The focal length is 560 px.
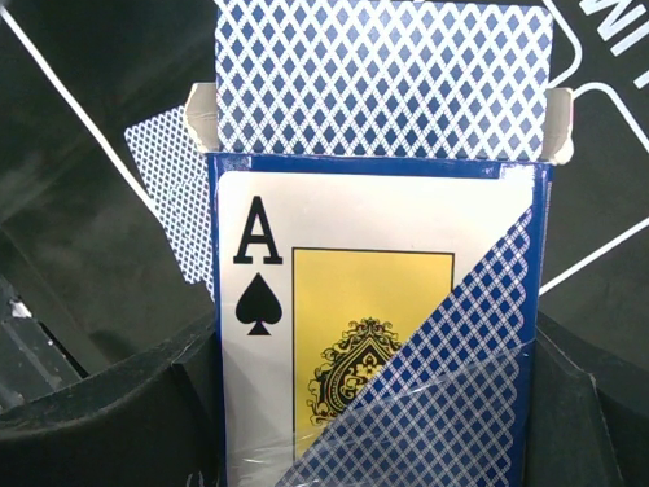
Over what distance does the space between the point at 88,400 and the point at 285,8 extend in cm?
7.4

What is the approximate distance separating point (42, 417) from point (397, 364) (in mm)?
61

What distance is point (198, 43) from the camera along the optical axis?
28.6 centimetres

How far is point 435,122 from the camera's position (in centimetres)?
10.3

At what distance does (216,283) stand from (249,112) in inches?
1.32

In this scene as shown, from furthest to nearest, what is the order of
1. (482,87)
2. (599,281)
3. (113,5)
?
(113,5) → (599,281) → (482,87)

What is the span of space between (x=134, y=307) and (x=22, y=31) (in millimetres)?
156

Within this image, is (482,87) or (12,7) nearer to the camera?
(482,87)

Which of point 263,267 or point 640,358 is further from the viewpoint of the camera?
point 640,358

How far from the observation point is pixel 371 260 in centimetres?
10.8

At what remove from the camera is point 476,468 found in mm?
112

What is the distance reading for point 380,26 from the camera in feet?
0.34

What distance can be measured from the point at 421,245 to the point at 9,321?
31.6cm

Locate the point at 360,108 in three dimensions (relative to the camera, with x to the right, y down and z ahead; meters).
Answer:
(0.007, -0.025, 0.105)

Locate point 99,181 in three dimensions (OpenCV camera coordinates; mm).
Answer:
(-119, -33, 313)

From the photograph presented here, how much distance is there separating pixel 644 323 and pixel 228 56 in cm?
24.3

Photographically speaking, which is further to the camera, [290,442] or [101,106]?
[101,106]

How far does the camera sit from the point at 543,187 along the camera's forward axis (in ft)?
0.33

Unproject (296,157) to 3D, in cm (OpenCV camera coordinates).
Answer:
(-0.5, -1.6, 10.6)

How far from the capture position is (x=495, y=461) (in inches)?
4.38

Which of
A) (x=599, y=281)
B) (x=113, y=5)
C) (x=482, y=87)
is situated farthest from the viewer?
(x=113, y=5)

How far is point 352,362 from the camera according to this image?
0.11 meters

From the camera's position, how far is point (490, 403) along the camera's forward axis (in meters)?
0.11
